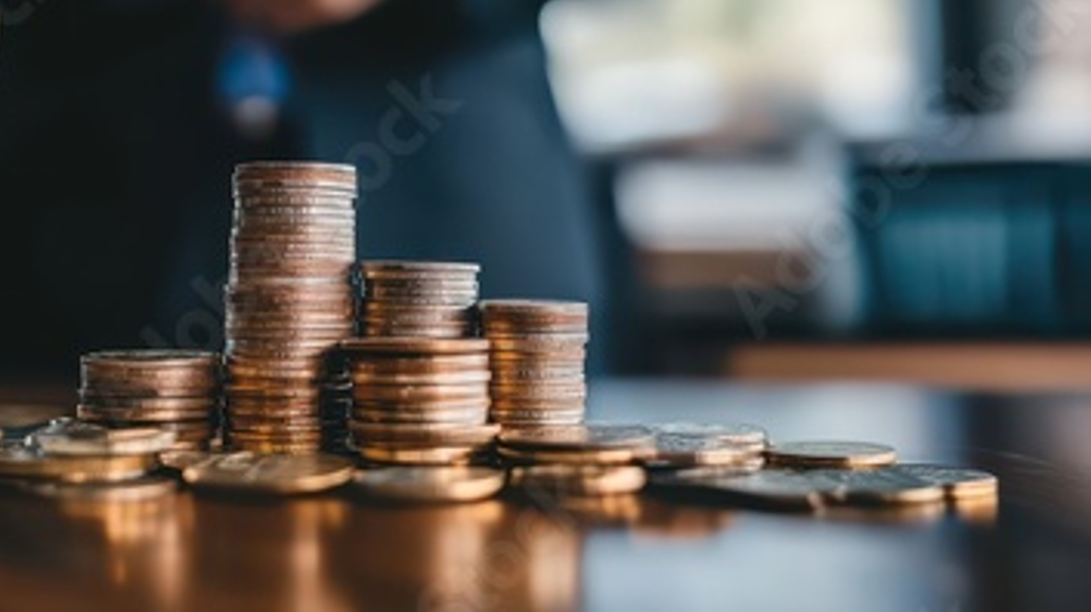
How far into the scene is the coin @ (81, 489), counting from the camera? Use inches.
12.7 in

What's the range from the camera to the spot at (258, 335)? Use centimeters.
37.3 cm

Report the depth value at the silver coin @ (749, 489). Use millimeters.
321 mm

